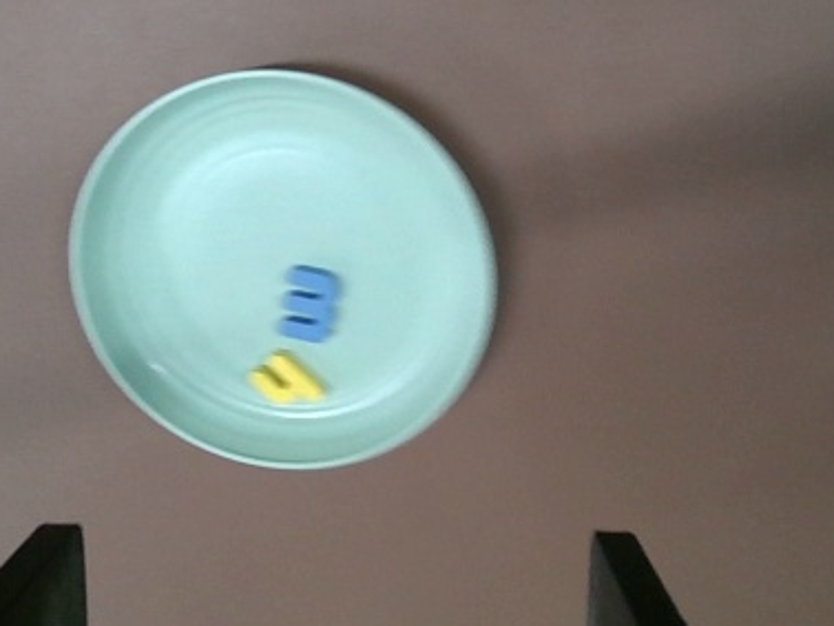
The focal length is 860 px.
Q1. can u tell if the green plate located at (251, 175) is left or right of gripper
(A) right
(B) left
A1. B

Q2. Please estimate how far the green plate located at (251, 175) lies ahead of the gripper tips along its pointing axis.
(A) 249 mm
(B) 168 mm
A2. A

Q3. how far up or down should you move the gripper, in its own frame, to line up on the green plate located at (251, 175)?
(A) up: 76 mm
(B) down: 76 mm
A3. A

